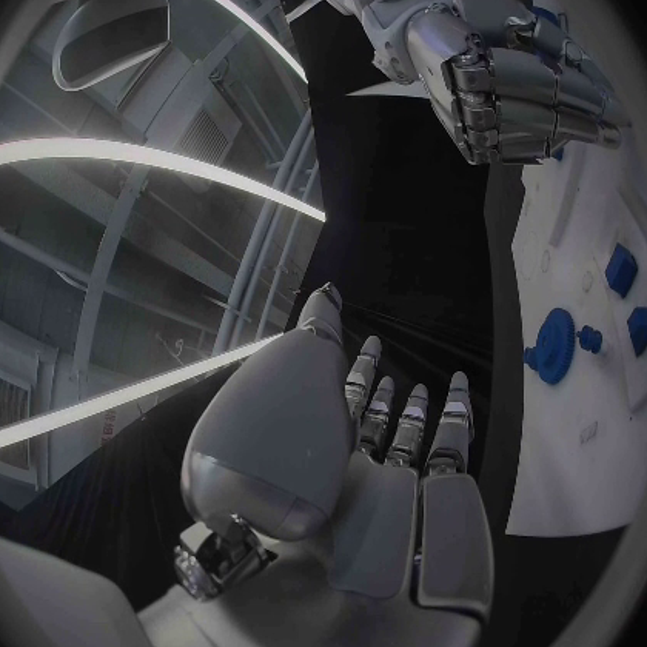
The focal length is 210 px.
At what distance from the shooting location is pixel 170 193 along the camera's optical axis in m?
1.532

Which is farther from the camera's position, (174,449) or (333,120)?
(333,120)

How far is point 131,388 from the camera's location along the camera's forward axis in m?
1.016

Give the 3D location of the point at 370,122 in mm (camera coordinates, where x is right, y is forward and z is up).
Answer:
(318, 1074, 1022)

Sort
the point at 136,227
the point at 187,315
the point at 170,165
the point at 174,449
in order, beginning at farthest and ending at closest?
the point at 187,315 > the point at 136,227 > the point at 170,165 > the point at 174,449

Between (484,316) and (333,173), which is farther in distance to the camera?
(333,173)

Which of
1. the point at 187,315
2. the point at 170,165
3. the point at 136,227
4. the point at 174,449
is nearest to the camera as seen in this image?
the point at 174,449

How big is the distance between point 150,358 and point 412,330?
2.443 metres

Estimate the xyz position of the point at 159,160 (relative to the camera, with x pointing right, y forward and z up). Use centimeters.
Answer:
(-100.0, 87.9, 81.8)

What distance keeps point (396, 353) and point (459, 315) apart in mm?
429

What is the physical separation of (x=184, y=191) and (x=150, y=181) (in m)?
0.366

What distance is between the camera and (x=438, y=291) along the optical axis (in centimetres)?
116.7

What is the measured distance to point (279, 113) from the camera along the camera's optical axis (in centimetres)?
217.3

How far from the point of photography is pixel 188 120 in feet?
4.850

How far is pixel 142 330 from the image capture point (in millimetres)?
1608

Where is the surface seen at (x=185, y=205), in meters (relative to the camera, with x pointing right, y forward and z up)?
(-1.388, 1.689, 0.973)

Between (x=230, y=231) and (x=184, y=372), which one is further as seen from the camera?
(x=230, y=231)

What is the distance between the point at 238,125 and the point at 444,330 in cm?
272.6

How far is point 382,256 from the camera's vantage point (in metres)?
1.414

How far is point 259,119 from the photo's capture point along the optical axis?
6.712ft

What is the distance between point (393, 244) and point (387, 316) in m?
0.449

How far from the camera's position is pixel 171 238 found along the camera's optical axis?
5.423ft

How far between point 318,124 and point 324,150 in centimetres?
16.8
